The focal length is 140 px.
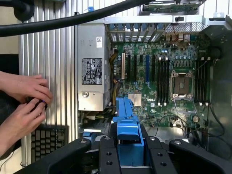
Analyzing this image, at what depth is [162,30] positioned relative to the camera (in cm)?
37.0

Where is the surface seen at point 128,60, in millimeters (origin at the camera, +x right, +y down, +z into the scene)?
(44, -94, 483)

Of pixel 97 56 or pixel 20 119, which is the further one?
pixel 20 119

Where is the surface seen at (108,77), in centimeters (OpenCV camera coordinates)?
(-2.1, -3.4, 43.4)

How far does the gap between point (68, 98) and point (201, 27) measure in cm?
47.5

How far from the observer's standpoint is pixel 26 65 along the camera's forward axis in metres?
0.53

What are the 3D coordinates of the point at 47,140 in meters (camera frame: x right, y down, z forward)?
(-0.244, 0.186, 0.502)

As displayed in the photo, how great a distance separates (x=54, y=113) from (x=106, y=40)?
1.126 ft

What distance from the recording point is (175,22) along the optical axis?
328 millimetres

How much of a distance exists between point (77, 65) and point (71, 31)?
0.23 m

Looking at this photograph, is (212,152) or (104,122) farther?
(212,152)

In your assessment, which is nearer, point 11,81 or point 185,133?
point 11,81

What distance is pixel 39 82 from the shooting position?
49.4 cm

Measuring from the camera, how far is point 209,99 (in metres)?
0.47

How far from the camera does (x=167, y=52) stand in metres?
0.47

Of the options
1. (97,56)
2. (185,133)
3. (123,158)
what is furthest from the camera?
(185,133)

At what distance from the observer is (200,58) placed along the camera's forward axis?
463 mm

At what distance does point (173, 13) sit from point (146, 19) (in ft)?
0.71

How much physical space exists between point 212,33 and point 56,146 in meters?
0.61

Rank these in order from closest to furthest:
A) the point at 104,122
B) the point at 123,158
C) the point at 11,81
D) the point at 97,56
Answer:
the point at 123,158 → the point at 97,56 → the point at 104,122 → the point at 11,81

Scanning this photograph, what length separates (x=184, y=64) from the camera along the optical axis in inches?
18.46

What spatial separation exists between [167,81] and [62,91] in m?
0.38

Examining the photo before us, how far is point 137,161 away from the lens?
4.28 inches
